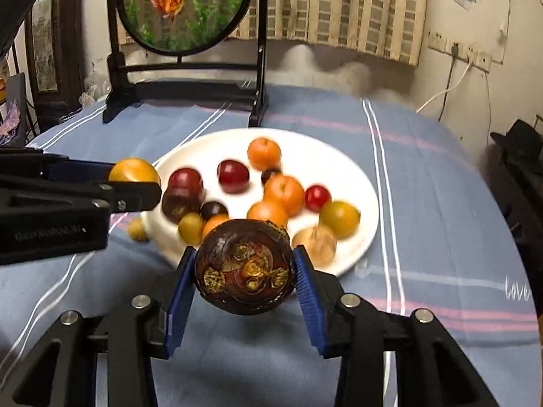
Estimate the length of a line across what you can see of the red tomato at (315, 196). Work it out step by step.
True size ≈ 3.0 cm
Opposite edges: (306, 207), (325, 187)
Size in the image = √((325 − 306)² + (207 − 187)²) = 28 px
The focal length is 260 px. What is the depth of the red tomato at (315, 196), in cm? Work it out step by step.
Depth = focal length × true size / size in the image = 260 × 3.0 / 28 = 27.9 cm
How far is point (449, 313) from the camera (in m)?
0.157
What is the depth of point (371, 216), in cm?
23.9
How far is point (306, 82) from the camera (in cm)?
103.4
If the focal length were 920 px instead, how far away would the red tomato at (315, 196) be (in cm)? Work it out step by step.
Depth = focal length × true size / size in the image = 920 × 3.0 / 28 = 98.6 cm
